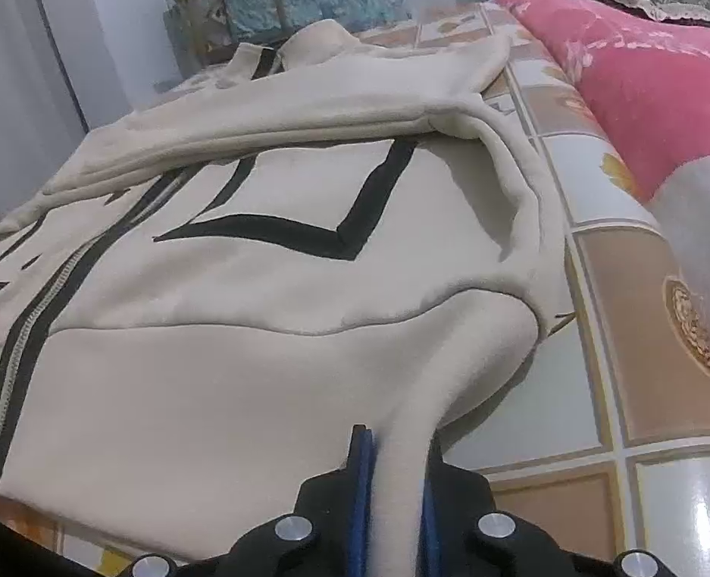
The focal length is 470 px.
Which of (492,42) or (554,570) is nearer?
(554,570)

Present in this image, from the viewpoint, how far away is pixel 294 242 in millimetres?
208

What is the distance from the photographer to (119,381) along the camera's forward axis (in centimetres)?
16.8

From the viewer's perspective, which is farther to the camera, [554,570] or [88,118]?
[88,118]

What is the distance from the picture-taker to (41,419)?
166mm

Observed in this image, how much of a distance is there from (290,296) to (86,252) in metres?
0.154

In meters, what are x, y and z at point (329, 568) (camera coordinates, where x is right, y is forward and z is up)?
(-0.005, 0.068, -0.046)

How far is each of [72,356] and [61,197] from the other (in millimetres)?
270

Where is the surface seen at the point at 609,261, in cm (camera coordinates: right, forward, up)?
(8.9, 14.7, 1.1)

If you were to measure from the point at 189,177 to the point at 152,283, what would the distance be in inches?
5.85

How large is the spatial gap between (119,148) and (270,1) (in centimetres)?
193.8

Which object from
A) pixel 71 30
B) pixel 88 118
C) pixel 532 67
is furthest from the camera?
pixel 88 118

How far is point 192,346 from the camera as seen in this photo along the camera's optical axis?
16.9cm

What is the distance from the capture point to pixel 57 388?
175 millimetres

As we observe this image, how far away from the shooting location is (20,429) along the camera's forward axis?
0.546ft

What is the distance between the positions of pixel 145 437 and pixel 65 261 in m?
0.167

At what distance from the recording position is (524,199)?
0.169 meters

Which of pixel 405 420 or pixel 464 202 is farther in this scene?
pixel 464 202

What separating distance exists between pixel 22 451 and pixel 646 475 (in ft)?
0.748

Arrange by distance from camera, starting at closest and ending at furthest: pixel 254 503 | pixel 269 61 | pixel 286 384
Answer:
pixel 254 503, pixel 286 384, pixel 269 61

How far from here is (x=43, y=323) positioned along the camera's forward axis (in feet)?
0.679

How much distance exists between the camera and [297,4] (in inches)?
74.71

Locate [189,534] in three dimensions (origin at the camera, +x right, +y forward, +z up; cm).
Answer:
(-4.9, 11.5, -6.9)
